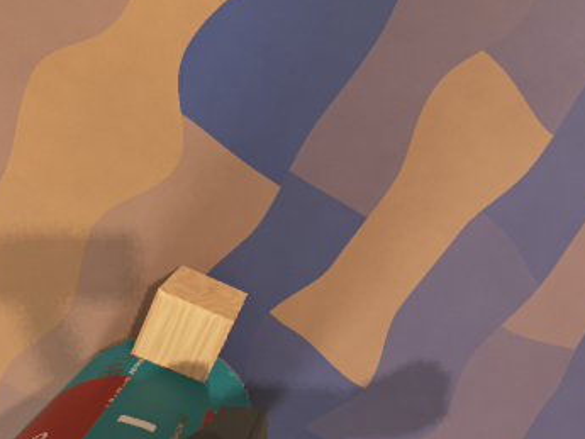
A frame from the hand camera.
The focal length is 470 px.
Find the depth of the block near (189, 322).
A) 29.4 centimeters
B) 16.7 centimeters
B
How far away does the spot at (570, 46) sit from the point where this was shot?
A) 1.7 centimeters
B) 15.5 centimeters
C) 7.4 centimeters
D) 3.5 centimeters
B
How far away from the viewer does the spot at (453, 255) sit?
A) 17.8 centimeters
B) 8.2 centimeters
A
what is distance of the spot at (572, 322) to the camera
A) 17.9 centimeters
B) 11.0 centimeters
A
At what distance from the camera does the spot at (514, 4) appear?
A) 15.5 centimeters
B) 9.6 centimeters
A
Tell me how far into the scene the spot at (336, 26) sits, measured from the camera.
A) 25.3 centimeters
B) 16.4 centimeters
B
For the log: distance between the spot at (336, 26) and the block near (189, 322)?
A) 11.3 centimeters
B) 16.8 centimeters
A
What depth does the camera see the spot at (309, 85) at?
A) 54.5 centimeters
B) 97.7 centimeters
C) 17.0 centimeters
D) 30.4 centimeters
C
